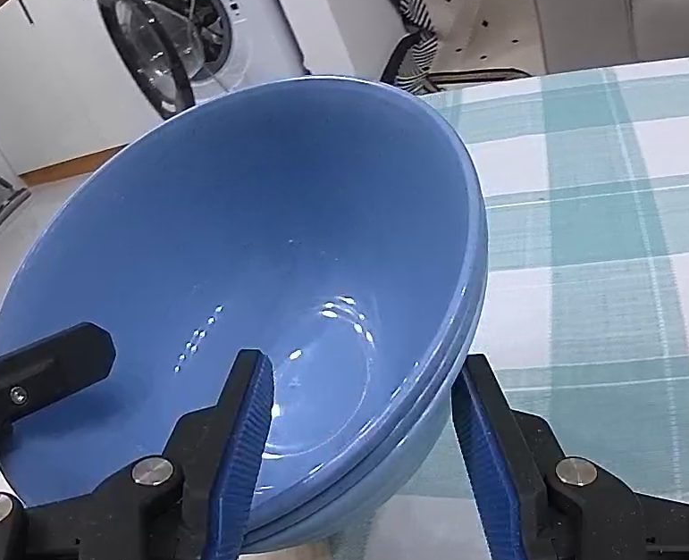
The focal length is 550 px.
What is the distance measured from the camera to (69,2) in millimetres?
1512

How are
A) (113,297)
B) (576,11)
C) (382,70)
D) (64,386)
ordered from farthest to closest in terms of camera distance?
(382,70), (576,11), (113,297), (64,386)

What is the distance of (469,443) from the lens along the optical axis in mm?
103

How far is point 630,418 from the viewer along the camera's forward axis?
0.738 feet

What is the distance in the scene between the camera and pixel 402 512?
0.783 feet

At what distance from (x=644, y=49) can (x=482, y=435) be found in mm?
1046

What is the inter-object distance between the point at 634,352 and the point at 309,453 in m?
0.175

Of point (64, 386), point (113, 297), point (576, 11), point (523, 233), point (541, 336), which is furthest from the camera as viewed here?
point (576, 11)

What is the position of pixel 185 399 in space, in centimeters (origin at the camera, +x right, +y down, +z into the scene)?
(-6.0, 4.6, 20.0)

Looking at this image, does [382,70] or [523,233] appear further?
[382,70]

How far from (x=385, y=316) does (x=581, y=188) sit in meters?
0.235

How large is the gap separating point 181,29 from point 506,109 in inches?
42.99

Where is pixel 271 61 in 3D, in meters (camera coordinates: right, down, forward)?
(-0.202, -0.591, 1.397)

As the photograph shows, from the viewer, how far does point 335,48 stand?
4.437 ft

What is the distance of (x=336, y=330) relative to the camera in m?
0.197

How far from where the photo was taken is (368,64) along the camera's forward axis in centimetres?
146.8

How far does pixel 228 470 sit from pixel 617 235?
0.968 feet

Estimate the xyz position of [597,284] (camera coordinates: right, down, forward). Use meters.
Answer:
(0.143, 0.004, 0.288)

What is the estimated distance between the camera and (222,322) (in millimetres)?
216

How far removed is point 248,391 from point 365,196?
103mm

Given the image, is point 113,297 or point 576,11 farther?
point 576,11

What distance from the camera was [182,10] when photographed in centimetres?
131.8

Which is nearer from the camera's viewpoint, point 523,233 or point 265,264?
point 265,264
